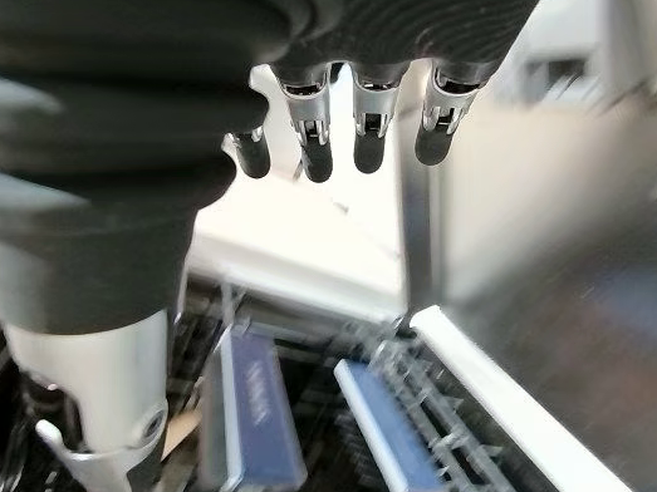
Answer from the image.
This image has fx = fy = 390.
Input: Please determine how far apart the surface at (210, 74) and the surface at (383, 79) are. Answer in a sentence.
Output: I get 84 millimetres.
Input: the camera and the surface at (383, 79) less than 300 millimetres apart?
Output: yes
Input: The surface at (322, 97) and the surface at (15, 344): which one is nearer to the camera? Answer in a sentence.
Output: That's the surface at (15, 344).
